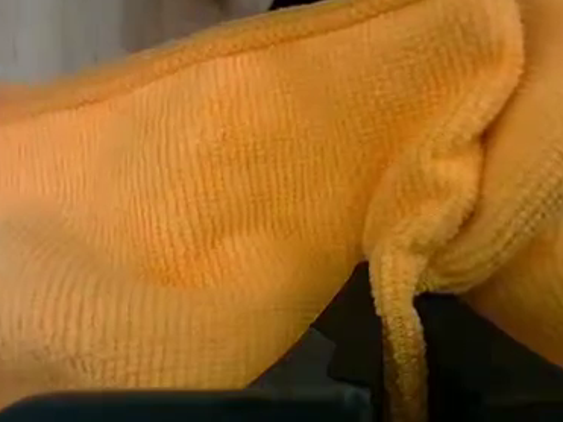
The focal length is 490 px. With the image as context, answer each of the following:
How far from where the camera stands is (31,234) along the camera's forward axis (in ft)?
0.414

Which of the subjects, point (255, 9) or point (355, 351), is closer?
point (355, 351)

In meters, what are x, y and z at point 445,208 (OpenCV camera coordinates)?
(0.030, 0.000, 0.088)

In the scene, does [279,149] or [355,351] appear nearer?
[355,351]

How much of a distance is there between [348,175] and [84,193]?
67 mm

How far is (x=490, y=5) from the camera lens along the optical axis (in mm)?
92

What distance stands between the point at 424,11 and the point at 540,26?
0.079ft

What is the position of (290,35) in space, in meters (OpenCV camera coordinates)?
(0.002, -0.042, 0.118)

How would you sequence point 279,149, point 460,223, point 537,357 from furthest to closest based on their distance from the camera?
1. point 279,149
2. point 460,223
3. point 537,357

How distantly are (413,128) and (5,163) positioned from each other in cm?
10.4

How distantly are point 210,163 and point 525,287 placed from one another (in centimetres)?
7.6

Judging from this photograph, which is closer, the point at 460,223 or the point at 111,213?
the point at 460,223

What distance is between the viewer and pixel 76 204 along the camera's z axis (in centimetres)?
12.9

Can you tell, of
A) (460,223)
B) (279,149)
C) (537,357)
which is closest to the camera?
(537,357)

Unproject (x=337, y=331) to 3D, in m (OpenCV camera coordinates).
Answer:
(0.009, 0.018, 0.073)

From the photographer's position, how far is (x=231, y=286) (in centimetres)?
11.5

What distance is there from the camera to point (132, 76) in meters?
0.131

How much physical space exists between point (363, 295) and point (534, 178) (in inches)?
1.51

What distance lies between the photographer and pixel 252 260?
0.116m

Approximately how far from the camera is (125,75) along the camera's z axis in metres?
0.132

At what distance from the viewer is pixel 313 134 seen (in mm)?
114

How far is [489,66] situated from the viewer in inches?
3.67

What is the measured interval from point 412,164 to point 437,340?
0.036 meters
